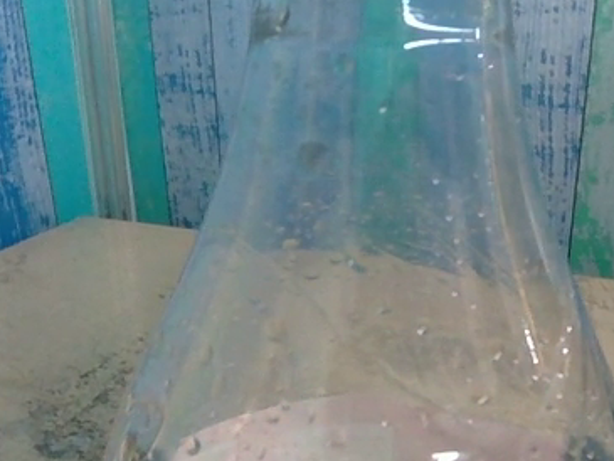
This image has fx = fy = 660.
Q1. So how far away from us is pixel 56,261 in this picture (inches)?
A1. 26.3 in

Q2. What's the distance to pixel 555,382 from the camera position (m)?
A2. 0.074 m

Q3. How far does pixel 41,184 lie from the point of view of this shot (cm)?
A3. 77.0 cm

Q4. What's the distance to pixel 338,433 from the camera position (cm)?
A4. 7.0 cm

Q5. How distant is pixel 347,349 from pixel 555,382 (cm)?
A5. 2.5 cm

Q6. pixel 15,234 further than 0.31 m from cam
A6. Yes

